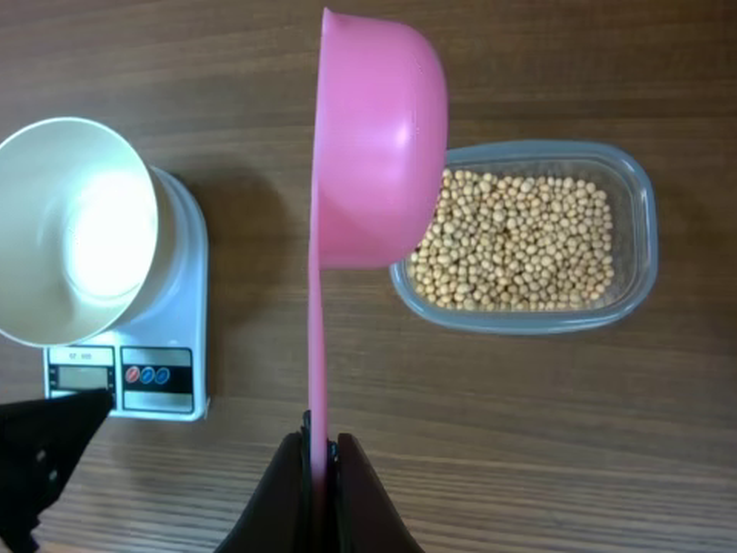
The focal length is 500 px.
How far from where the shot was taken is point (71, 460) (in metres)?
0.327

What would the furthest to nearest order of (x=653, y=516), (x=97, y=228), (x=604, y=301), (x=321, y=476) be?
(x=97, y=228) → (x=653, y=516) → (x=604, y=301) → (x=321, y=476)

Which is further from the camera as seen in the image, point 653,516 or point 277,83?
point 277,83

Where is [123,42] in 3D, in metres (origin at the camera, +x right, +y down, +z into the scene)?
(-0.237, -0.227, 0.459)

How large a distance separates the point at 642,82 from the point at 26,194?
0.488 meters

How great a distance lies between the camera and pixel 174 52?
17.73 inches

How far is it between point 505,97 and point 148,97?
1.049 feet

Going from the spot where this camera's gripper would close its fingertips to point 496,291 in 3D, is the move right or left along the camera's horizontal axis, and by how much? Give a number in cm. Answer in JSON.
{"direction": "right", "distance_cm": 9.4}

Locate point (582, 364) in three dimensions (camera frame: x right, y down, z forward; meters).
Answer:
(0.156, 0.065, 0.380)

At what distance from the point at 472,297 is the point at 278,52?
278 mm

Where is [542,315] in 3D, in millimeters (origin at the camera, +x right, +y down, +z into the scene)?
(108, 24, 322)

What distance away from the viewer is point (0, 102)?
471 millimetres

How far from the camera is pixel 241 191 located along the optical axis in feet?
1.403

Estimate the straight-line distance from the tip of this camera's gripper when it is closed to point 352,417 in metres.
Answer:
0.312

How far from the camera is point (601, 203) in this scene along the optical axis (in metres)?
0.354

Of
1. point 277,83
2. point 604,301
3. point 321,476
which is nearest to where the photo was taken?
point 321,476

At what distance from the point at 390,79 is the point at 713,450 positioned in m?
0.387

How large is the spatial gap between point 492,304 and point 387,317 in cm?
9.4

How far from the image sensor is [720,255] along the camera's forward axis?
1.237 feet

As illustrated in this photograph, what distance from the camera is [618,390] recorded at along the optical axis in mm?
376

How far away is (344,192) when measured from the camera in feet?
0.336

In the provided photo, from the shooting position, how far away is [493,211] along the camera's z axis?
1.150 feet

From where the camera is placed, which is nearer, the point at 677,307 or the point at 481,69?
the point at 677,307

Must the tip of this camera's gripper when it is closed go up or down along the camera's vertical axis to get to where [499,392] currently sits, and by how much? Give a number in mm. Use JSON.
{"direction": "down", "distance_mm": 53}

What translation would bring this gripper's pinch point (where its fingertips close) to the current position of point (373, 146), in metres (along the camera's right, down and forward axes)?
(0.010, -0.061, 0.005)

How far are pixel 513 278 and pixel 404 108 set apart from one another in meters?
0.267
